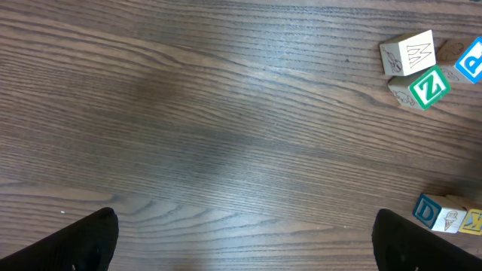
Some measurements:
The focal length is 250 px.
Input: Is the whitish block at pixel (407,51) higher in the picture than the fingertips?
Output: yes
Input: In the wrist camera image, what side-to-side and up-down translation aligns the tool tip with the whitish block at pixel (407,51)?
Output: 5.6 inches right and 1.8 inches up
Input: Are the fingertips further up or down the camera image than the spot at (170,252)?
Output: up
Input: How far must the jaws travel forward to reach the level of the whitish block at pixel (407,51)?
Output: 5.8 inches
